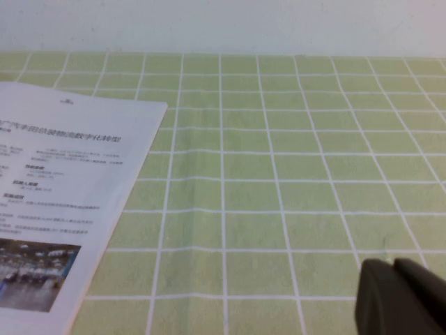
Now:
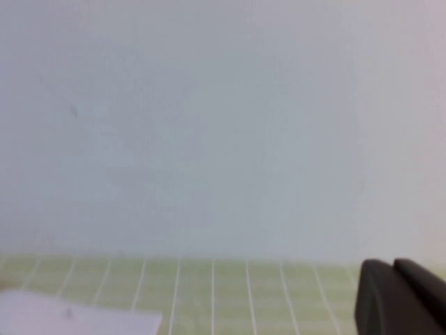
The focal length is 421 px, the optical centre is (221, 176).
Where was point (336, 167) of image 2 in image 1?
out of view
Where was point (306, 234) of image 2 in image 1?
[326, 19]
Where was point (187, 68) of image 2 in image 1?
out of view
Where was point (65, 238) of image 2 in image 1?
[54, 29]
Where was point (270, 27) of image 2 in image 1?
out of view
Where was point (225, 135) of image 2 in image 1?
out of view
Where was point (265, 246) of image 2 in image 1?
[278, 35]
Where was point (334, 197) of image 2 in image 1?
out of view
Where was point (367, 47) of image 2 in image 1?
out of view
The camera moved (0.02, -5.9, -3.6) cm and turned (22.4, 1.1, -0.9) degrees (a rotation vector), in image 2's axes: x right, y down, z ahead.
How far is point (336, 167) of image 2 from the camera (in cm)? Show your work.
Match in image 1: out of view, so can't triangulate
Estimated depth: about 58.3 cm
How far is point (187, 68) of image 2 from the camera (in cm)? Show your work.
Match in image 1: out of view, so can't triangulate
Estimated depth: about 53.4 cm
